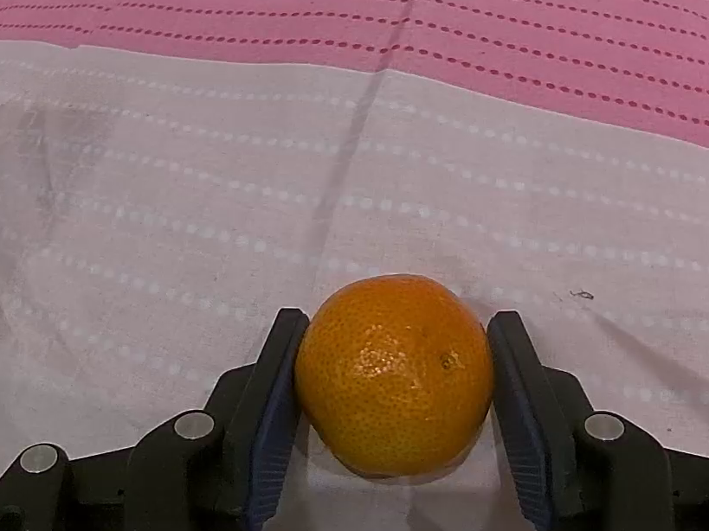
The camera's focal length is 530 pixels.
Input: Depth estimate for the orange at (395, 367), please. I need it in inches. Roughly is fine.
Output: 4
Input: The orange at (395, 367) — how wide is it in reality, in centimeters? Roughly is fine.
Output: 4
